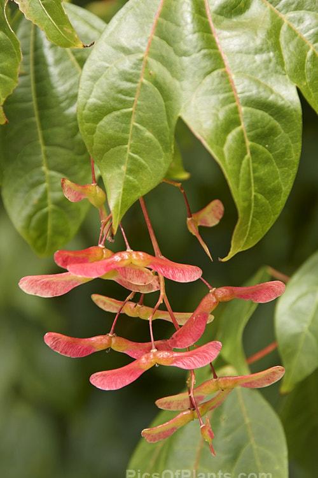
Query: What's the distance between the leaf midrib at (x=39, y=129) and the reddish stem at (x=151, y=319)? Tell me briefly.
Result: Roughly 109 mm.
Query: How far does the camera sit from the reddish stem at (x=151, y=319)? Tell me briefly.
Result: 273 mm, roughly.
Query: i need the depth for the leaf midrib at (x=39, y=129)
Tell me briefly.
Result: 335 mm, roughly.
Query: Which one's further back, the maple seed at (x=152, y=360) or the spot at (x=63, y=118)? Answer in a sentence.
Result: The more distant is the spot at (x=63, y=118).
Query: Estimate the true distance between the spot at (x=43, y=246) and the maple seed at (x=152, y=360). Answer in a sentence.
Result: They're about 110 mm apart.
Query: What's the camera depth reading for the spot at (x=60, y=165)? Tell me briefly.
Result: 337 mm, roughly.
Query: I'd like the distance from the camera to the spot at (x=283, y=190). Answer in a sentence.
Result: It's about 275 mm away.
